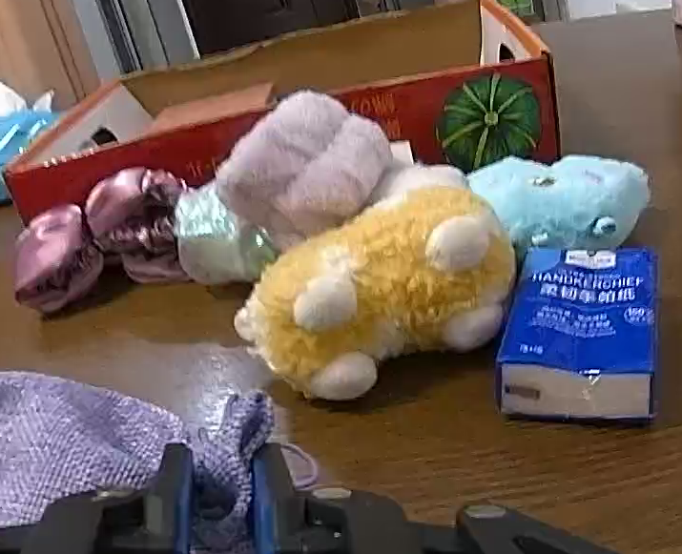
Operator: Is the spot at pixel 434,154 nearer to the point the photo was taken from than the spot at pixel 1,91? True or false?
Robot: true
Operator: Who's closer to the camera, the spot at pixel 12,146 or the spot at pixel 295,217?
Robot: the spot at pixel 295,217
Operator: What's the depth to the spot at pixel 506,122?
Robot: around 36.9 centimeters
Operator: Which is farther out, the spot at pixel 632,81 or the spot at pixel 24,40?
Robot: the spot at pixel 24,40
